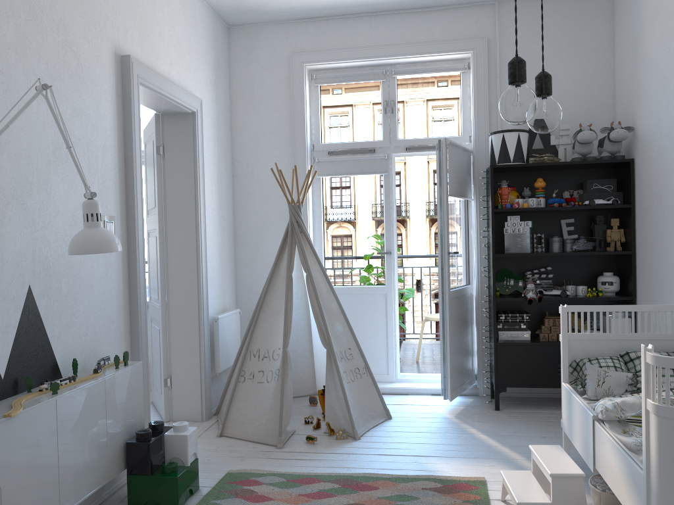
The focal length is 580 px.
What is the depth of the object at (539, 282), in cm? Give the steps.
Edge pixels: (526, 283), (553, 276)
Real size ≈ 19.9 cm
Size in the image = √((553 - 526)² + (283 - 276)²) = 28 px
Depth = focal length × real size / size in the image = 580 × 19.9 / 28 = 412.2 cm
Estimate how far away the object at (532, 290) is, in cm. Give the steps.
Edge pixels: (528, 280), (538, 302)
Real size ≈ 16.8 cm
Size in the image = √((538 - 528)² + (302 - 280)²) = 24 px
Depth = focal length × real size / size in the image = 580 × 16.8 / 24 = 406.0 cm
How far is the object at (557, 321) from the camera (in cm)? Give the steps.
Edge pixels: (542, 320), (587, 324)
Real size ≈ 31.4 cm
Size in the image = √((587 - 542)² + (324 - 320)²) = 45 px
Depth = focal length × real size / size in the image = 580 × 31.4 / 45 = 404.7 cm
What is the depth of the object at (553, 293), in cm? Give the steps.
Edge pixels: (538, 292), (568, 293)
Real size ≈ 20.8 cm
Size in the image = √((568 - 538)² + (293 - 292)²) = 30 px
Depth = focal length × real size / size in the image = 580 × 20.8 / 30 = 402.1 cm
